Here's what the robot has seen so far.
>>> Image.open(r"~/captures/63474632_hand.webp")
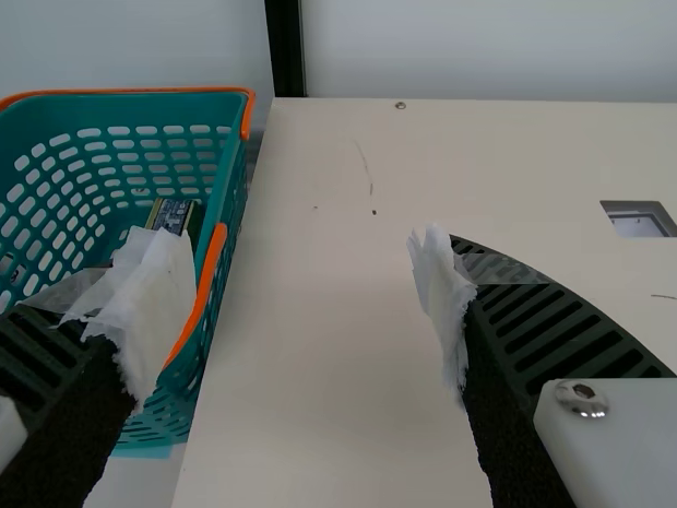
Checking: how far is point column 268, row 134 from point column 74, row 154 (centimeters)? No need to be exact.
25
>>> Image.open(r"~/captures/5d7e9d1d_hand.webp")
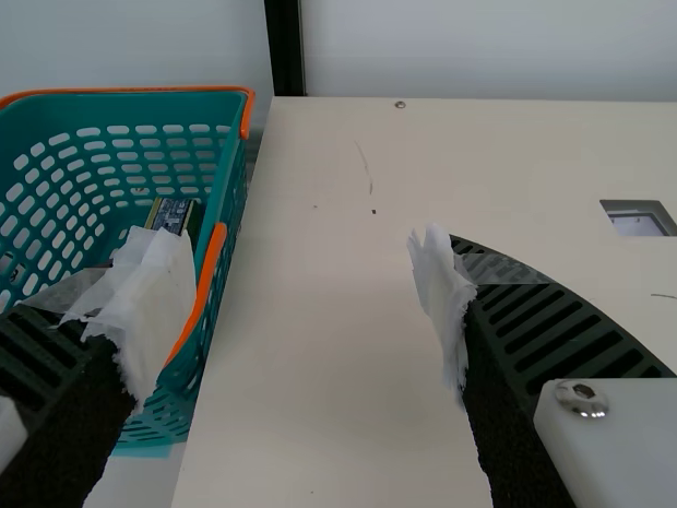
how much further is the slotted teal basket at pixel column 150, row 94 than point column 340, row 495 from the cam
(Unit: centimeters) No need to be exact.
23
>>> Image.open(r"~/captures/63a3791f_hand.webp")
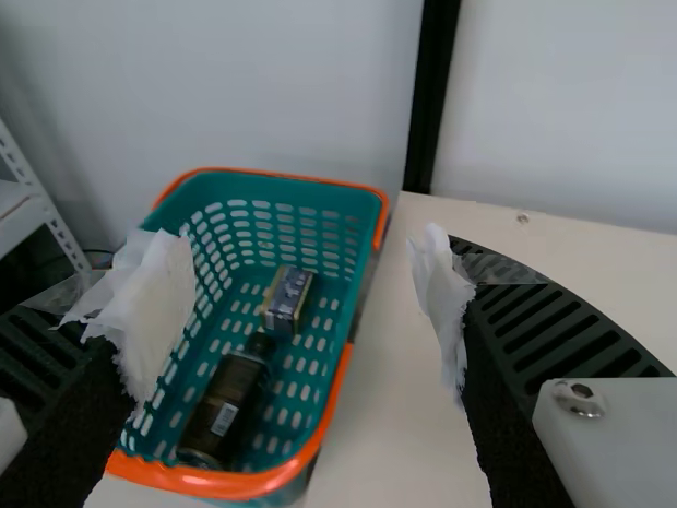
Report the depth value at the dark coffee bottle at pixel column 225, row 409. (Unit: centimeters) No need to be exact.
46
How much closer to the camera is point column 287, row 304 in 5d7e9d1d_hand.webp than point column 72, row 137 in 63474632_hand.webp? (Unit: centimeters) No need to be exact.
16
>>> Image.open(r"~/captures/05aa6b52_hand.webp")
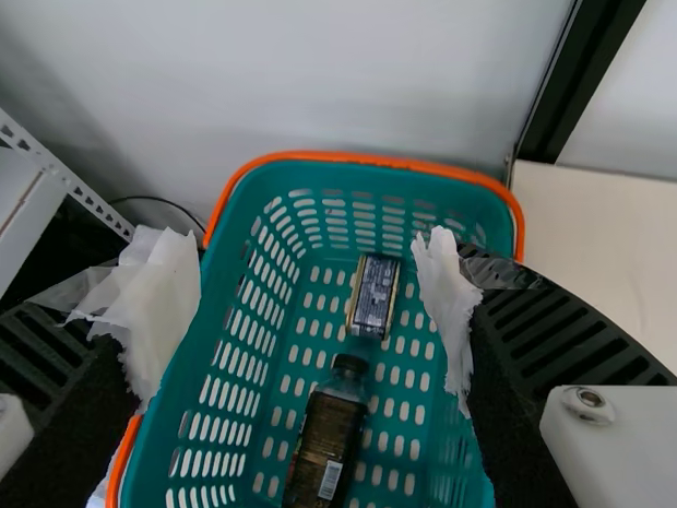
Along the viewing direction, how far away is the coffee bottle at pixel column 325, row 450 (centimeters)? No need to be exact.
42
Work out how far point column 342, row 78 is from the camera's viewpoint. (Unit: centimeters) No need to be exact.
49
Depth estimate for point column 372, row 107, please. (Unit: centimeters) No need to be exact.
52
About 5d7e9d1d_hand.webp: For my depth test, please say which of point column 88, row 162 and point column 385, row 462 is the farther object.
point column 88, row 162
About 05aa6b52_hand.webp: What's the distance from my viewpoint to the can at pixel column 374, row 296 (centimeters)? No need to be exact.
50
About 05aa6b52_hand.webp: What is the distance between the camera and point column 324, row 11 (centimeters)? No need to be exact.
42
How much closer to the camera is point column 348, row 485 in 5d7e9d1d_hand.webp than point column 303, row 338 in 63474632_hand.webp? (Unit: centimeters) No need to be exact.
7
